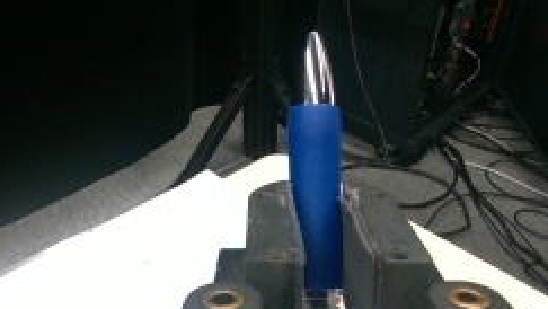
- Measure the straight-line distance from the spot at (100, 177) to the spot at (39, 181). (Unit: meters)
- 0.15 m
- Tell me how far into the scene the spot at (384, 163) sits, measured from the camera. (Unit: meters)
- 1.53 m
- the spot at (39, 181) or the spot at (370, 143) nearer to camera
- The spot at (39, 181)
